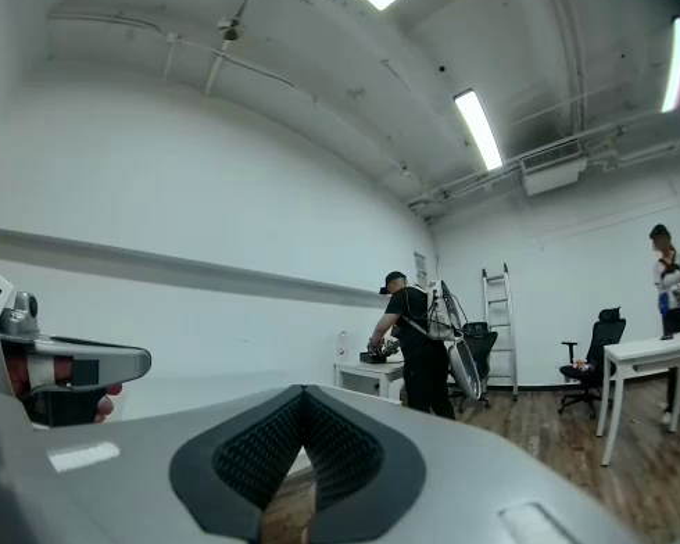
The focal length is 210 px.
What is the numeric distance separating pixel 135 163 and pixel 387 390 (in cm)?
238.9

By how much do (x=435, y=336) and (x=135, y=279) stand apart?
6.336 feet

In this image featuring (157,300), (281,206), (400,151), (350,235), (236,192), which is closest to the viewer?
(157,300)

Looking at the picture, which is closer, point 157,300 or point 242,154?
point 157,300

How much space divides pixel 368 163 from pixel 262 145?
4.499ft

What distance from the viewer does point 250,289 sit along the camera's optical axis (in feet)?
4.678

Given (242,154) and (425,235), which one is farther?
(425,235)

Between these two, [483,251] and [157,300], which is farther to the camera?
[483,251]

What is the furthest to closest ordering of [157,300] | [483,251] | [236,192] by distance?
[483,251]
[236,192]
[157,300]

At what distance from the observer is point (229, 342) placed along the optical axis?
1225 millimetres

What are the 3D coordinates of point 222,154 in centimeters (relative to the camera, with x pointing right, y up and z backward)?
(-87.8, 93.5, -137.4)

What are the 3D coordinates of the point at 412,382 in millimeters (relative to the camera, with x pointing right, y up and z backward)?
(537, -772, -1369)

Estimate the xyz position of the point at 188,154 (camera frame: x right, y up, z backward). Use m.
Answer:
(-1.059, 0.877, -1.181)

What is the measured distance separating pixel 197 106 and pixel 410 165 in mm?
2585

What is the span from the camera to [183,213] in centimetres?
110.1

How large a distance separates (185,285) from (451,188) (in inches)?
140.43

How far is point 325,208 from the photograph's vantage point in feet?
6.551

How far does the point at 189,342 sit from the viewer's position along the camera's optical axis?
1045 mm

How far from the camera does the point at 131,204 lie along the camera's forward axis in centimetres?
87.7

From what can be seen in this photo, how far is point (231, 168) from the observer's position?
4.598 ft

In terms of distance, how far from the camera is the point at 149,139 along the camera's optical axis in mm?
991

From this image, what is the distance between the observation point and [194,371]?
1016 millimetres

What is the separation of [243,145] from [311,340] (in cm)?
176.2
